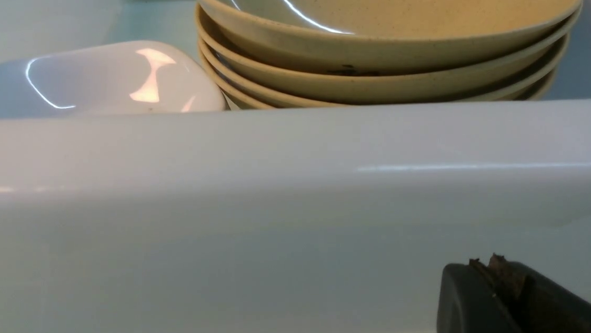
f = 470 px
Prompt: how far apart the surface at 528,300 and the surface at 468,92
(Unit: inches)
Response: around 6.6 in

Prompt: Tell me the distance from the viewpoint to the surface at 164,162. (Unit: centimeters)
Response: around 13.5 cm

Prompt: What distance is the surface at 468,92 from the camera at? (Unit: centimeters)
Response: around 24.2 cm

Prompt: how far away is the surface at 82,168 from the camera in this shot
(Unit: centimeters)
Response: around 13.3 cm

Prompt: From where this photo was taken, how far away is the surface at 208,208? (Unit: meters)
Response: around 0.138 m

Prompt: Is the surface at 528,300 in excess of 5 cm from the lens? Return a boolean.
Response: true

